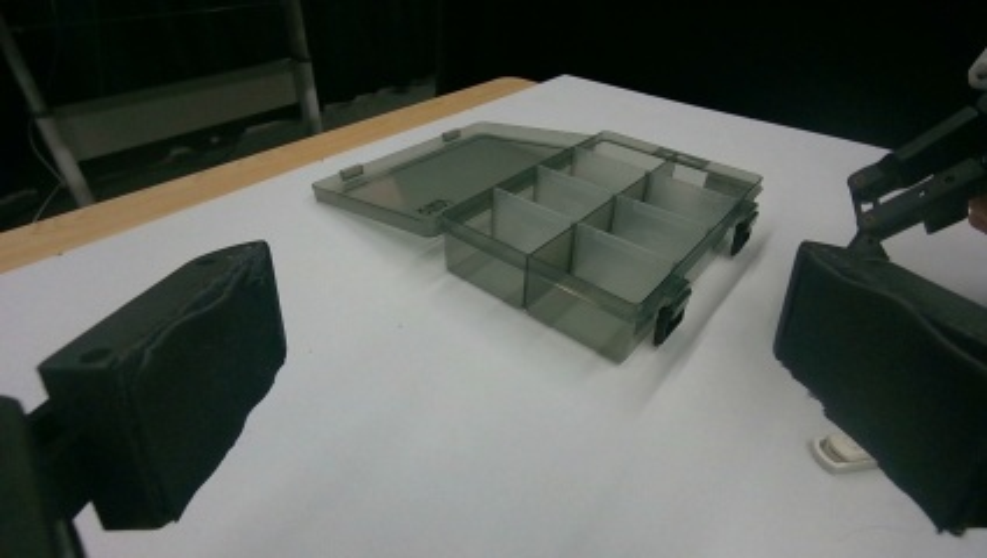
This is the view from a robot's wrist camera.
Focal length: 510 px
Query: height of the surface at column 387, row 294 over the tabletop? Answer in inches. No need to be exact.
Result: 0
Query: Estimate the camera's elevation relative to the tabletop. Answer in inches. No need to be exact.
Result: 8
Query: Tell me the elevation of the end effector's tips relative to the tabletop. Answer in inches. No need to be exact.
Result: 5
